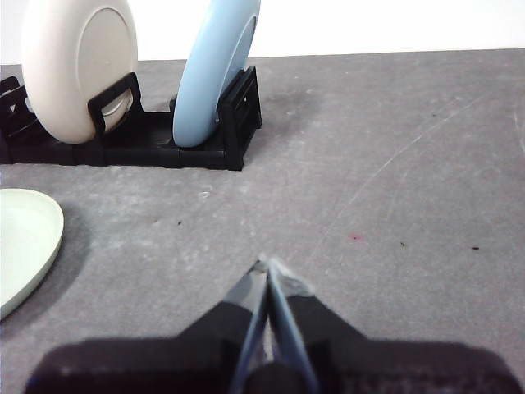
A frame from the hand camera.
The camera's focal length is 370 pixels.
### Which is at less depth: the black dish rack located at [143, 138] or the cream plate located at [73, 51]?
The cream plate is the nearer one.

